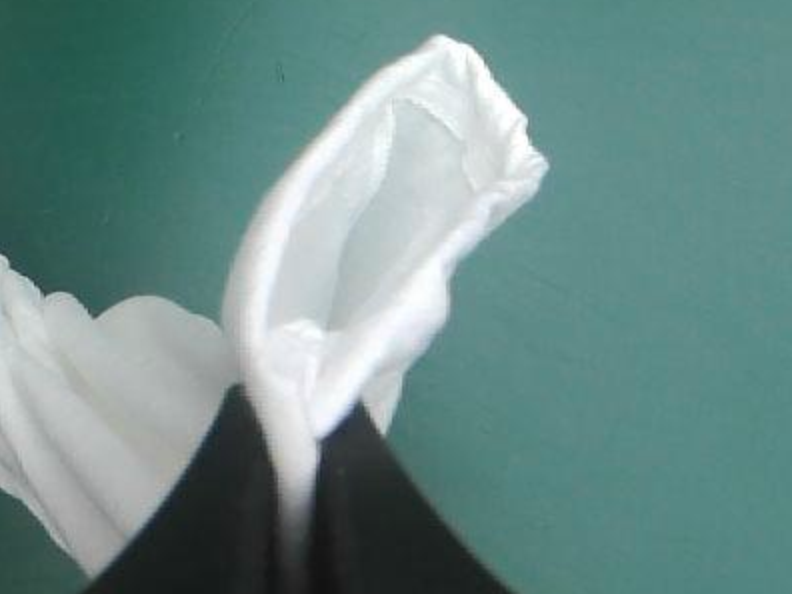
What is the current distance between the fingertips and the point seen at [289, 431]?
about 2.0 cm
